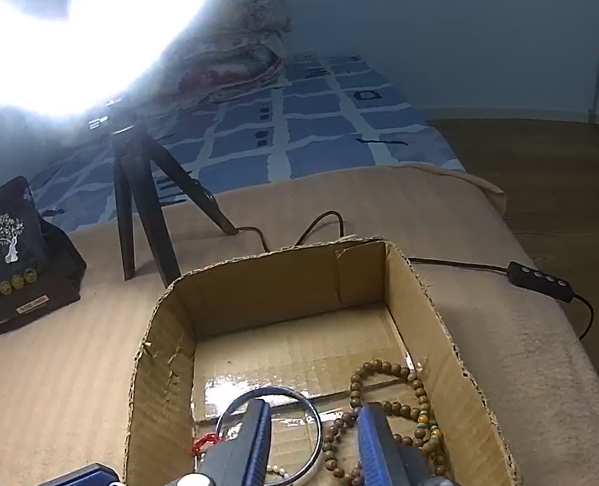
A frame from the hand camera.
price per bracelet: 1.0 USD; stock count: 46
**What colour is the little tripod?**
Black

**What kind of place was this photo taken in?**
It looks like a bedroom, with things set out on a bed.

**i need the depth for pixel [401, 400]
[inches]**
9.1 in

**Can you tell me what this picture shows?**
A gripper reaches into an open cardboard box holding a string of brown wooden beads and a silver-coloured ring, with a bright light on a tripod behind it.

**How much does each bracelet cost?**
Each bracelet costs 1.0 USD.

